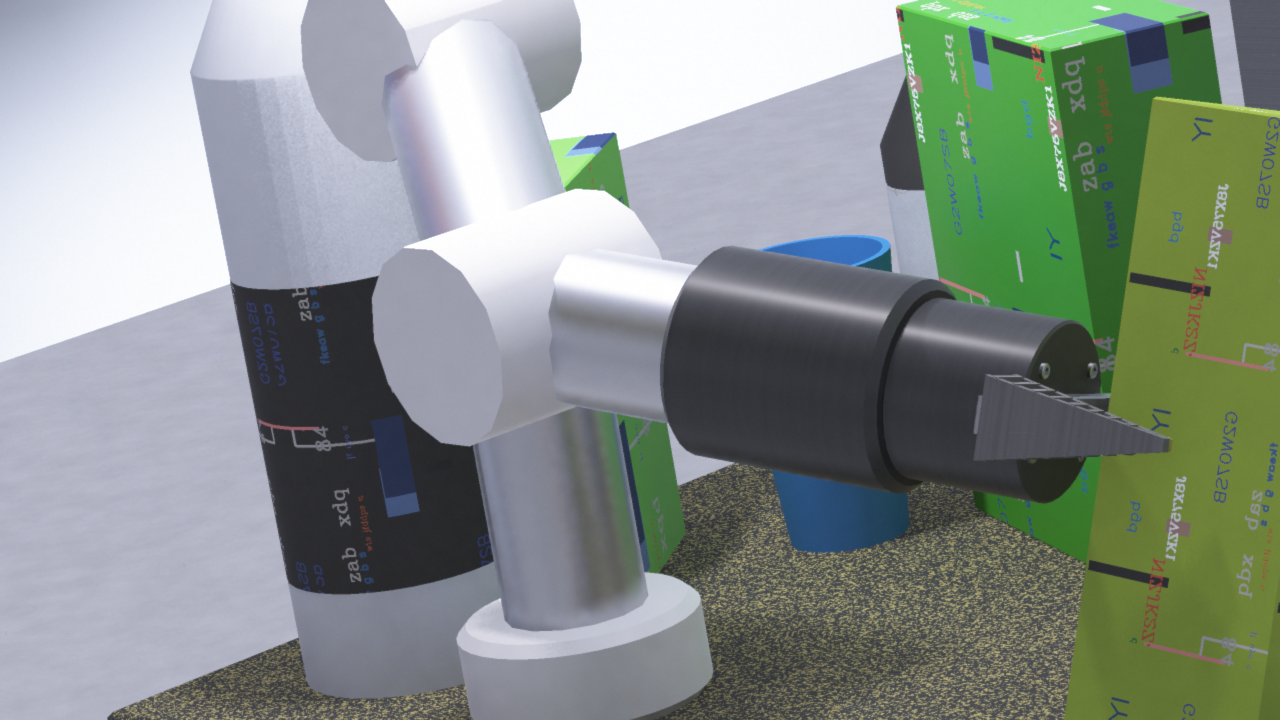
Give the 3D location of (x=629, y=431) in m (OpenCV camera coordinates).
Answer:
(-0.004, 0.027, 2.025)

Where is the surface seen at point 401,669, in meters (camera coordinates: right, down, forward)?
(-0.086, 0.112, 1.944)

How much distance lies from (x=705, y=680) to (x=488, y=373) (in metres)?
0.228

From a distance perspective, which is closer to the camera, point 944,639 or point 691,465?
point 944,639

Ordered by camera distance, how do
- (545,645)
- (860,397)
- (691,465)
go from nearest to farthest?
(860,397) < (545,645) < (691,465)

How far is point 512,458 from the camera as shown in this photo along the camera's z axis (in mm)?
1856

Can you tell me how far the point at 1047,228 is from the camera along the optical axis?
6.295ft

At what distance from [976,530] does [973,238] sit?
0.381ft

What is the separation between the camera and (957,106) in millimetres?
1975

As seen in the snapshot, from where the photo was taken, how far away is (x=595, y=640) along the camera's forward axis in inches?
72.96

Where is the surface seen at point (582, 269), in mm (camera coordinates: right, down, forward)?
(-18, -29, 1705)

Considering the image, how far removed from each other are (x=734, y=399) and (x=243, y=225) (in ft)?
1.041

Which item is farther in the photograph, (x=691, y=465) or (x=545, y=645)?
(x=691, y=465)

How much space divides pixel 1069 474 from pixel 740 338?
11.0 centimetres

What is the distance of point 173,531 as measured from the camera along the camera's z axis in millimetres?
5924

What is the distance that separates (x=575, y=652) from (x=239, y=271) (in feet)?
0.647

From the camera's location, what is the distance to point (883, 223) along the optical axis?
683.0 cm

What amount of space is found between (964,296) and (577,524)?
22.7 cm

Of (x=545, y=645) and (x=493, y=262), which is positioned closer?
(x=493, y=262)

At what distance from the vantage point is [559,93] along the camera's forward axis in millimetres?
1867

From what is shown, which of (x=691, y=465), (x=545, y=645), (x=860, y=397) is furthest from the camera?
(x=691, y=465)

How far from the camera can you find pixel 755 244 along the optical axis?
6.838m

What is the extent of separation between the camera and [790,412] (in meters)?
1.650
